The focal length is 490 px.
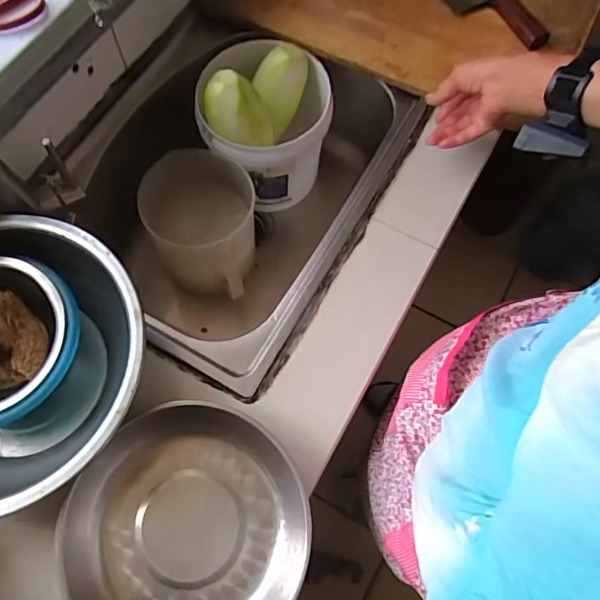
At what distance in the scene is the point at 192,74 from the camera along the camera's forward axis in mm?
828

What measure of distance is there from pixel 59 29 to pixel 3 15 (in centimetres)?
6.6

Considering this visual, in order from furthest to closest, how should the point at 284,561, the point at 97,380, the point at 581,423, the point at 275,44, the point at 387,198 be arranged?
the point at 275,44 > the point at 387,198 > the point at 97,380 > the point at 284,561 > the point at 581,423

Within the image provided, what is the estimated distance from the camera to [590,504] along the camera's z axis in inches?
8.26

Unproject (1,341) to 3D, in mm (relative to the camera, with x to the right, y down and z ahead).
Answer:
(-335, 47, 535)

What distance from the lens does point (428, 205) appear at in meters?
0.684

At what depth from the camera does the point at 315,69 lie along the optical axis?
0.745 meters

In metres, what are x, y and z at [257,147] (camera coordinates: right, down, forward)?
(-0.062, -0.215, 0.707)

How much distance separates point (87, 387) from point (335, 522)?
36.09 inches

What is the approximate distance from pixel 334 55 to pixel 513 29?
10.11 inches

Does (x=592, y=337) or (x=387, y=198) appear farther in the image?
(x=387, y=198)

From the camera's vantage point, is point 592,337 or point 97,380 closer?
point 592,337

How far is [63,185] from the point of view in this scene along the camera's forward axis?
23.71 inches

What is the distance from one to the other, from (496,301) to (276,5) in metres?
1.102

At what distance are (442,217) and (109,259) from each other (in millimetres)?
425

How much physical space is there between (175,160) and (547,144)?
1.589 feet

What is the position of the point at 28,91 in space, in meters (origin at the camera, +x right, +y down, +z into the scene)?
(-0.315, -0.240, 0.564)

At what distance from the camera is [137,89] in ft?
2.470

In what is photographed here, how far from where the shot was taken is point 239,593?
48.6cm

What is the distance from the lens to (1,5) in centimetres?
53.3

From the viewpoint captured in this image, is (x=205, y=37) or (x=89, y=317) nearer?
(x=89, y=317)

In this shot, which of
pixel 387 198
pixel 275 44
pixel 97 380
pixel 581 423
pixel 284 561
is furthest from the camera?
pixel 275 44

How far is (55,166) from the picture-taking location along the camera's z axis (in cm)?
59.0
